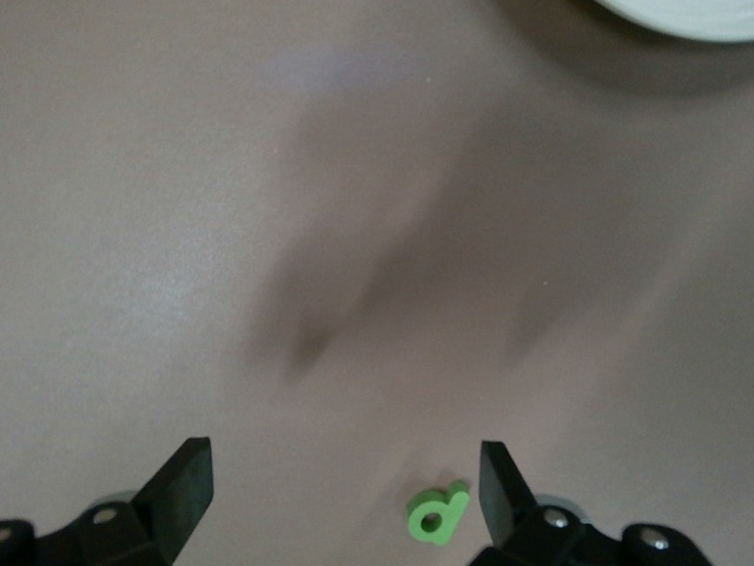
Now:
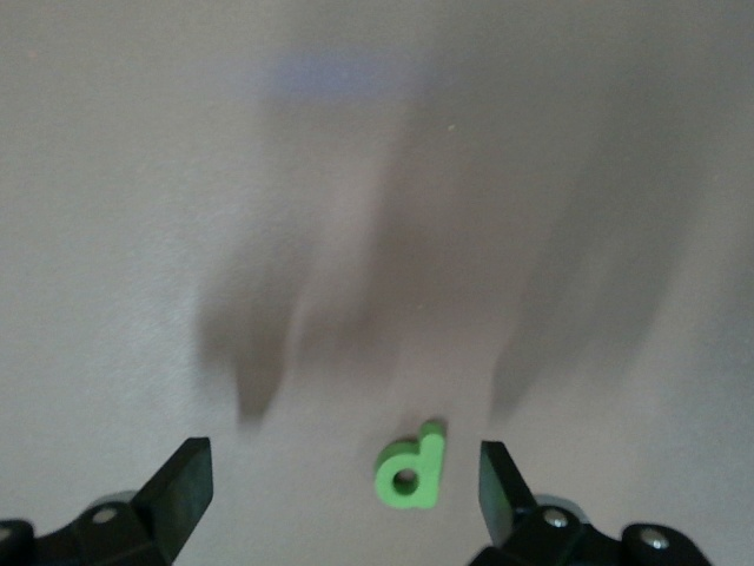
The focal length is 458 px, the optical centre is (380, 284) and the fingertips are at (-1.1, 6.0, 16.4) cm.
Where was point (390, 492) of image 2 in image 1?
[418, 527]
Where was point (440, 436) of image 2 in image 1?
[466, 494]
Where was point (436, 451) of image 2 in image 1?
[462, 504]
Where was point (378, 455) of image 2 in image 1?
[413, 497]
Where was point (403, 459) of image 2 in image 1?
[434, 505]
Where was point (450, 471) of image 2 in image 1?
[463, 520]
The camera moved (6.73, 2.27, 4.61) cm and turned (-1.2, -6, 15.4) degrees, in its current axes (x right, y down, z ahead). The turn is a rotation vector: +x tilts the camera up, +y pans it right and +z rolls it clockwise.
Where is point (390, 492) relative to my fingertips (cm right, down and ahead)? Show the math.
Match in image 1: (418, 527)
Lens distortion: small
With the camera's turn undone = (418, 527) rotated by (1.2, 6, -15.4) degrees = (529, 495)
Shift in x = 529 - 390 = 139 px
Pixels from centre = 529 - 380 = 149 px
Depth = (focal length * move right - pixels from centre * move ahead) / shift = (458 * 6.73 - 149 * 4.61) / 139 = (3082.34 - 686.89) / 139 = 2395.45 / 139 = 17.2 cm
Right of the camera = (x - centre x) * depth / focal length = (390 - 380) * 17.2 / 458 = 0.4 cm
Down from the camera = (y - centre y) * depth / focal length = (492 - 284) * 17.2 / 458 = 7.8 cm
From the fingertips = (right, down, depth) - fingertips = (0.4, 7.8, 17.2) - (-1.1, 6.0, 16.4) = (1.5, 1.8, 0.8) cm
Would the fingertips close on that exact spot? no
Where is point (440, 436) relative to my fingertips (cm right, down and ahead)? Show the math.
Match in image 1: (466, 494)
Lens distortion: small
With the camera's turn undone = (466, 494) rotated by (1.2, 6, -15.4) degrees = (569, 452)
Shift in x = 569 - 440 = 129 px
Pixels from centre = 569 - 380 = 189 px
Depth = (focal length * move right - pixels from centre * move ahead) / shift = (458 * 6.73 - 189 * 4.61) / 129 = (3082.34 - 871.29) / 129 = 2211.05 / 129 = 17.1 cm
Right of the camera = (x - centre x) * depth / focal length = (440 - 380) * 17.1 / 458 = 2.2 cm
Down from the camera = (y - centre y) * depth / focal length = (436 - 284) * 17.1 / 458 = 5.7 cm
From the fingertips = (right, down, depth) - fingertips = (2.2, 5.7, 17.1) - (-1.1, 6.0, 16.4) = (3.3, -0.3, 0.7) cm
Would the fingertips close on that exact spot? maybe
